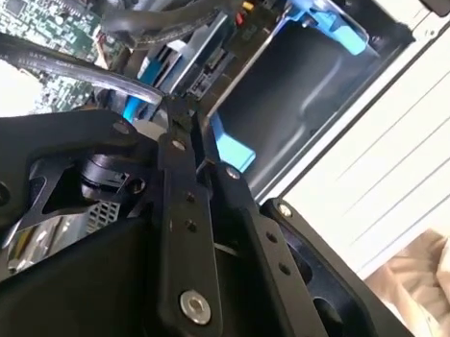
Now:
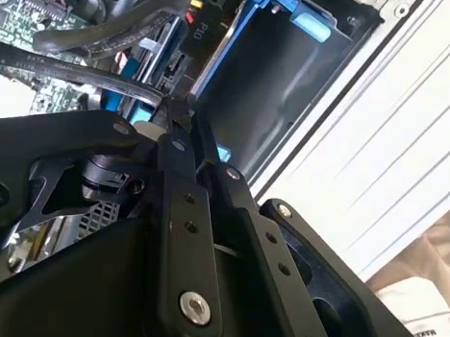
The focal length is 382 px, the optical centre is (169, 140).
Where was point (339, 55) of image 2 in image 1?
[365, 69]
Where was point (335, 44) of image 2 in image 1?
[363, 59]
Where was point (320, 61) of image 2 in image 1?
[344, 75]
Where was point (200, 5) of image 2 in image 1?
[251, 8]
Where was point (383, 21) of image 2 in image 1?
[414, 40]
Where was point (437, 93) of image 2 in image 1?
[418, 123]
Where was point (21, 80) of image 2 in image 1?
[29, 71]
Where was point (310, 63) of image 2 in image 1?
[331, 77]
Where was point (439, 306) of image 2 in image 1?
hidden
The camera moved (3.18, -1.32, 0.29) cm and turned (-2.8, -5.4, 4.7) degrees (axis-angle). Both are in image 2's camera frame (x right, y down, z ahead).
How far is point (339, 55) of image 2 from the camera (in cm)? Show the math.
Same point in image 1: (365, 69)
Lens distortion: small
With the camera's turn undone = (365, 69) rotated by (2.8, 5.4, -4.7) degrees = (408, 26)
Disparity in x = 408 - 339 = 69 px
Pixels from centre = 408 - 169 = 239 px
Depth = (focal length · move right - pixels from centre · move ahead) / disparity = (382 · 3.18 - 239 · 0.29) / 69 = (1214.76 - 69.31) / 69 = 1145.45 / 69 = 16.6 cm
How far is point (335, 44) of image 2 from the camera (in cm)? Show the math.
Same point in image 1: (363, 59)
Lens distortion: small
With the camera's turn undone = (363, 59) rotated by (2.8, 5.4, -4.7) degrees = (405, 16)
Disparity in x = 405 - 335 = 70 px
Pixels from centre = 405 - 169 = 236 px
Depth = (focal length · move right - pixels from centre · move ahead) / disparity = (382 · 3.18 - 236 · 0.29) / 70 = (1214.76 - 68.44) / 70 = 1146.32 / 70 = 16.4 cm
